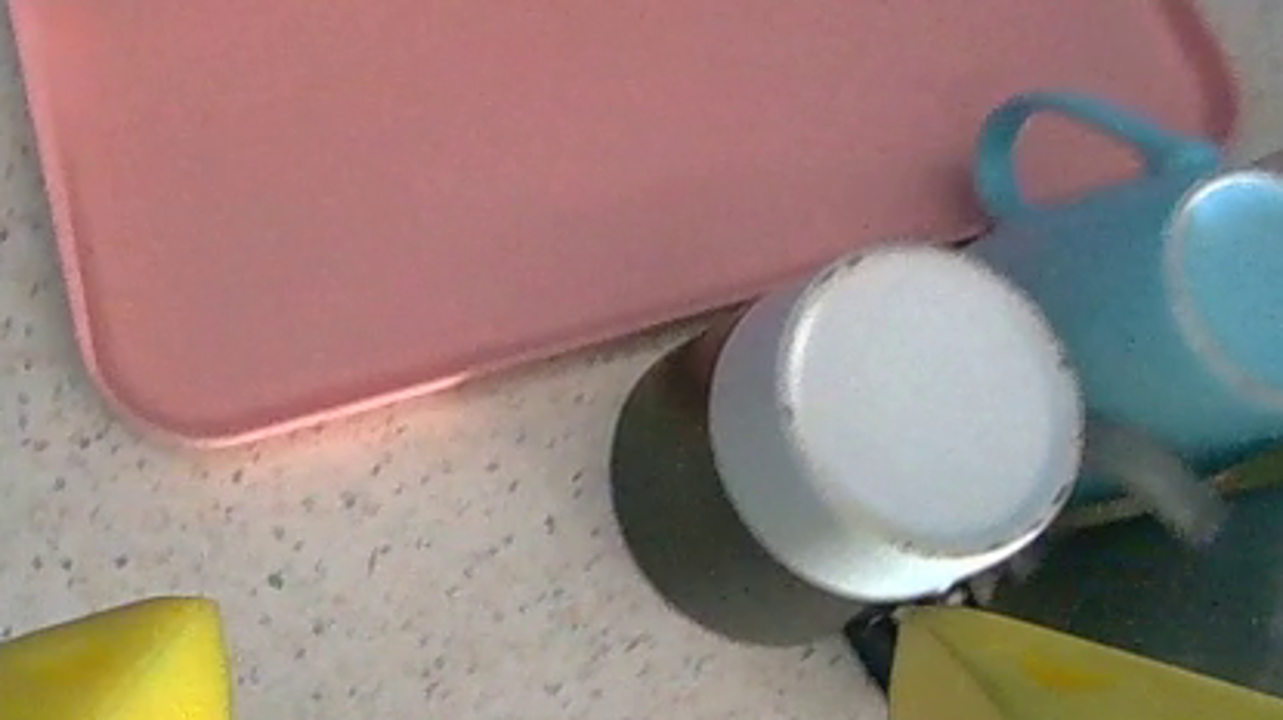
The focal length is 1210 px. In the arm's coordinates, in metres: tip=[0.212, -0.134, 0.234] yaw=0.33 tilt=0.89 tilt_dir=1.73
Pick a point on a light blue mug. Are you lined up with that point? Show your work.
Light blue mug: pixel (1204, 288)
Where the gripper would land if it went straight down: (372, 711)
Gap right in the picture ~ 0.169 m
Gap up in the picture ~ 0.086 m
Picture right, in the arm's axes = (cos(yaw), sin(yaw)) = (cos(0.33), sin(0.33)) = (0.946, 0.324)
Picture up, in the arm's axes = (-sin(yaw), cos(yaw)) = (-0.324, 0.946)
Move = gap right * picture right + gap up * picture up = 0.169 * (0.946, 0.324) + 0.086 * (-0.324, 0.946) = (0.132, 0.136) m
New position = tip + move = (0.212, -0.134) + (0.132, 0.136) = (0.344, 0.002) m
Length of the move = sqrt(0.132**2 + 0.136**2) = 0.190 m
Lined up (within 0.02 m)? 0.190 >= 0.02, so no
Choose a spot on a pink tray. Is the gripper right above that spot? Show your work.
Pink tray: pixel (524, 50)
Where the gripper would land if it went straight down: (372, 711)
Gap right in the picture ~ 0.034 m
Gap up in the picture ~ 0.190 m
Picture right, in the arm's axes = (cos(yaw), sin(yaw)) = (cos(0.33), sin(0.33)) = (0.946, 0.324)
Picture up, in the arm's axes = (-sin(yaw), cos(yaw)) = (-0.324, 0.946)
Move = gap right * picture right + gap up * picture up = 0.034 * (0.946, 0.324) + 0.190 * (-0.324, 0.946) = (-0.029, 0.191) m
New position = tip + move = (0.212, -0.134) + (-0.029, 0.191) = (0.183, 0.057) m
Length of the move = sqrt((-0.029)**2 + 0.191**2) = 0.193 m
Lined up (within 0.02 m)? 0.193 >= 0.02, so no
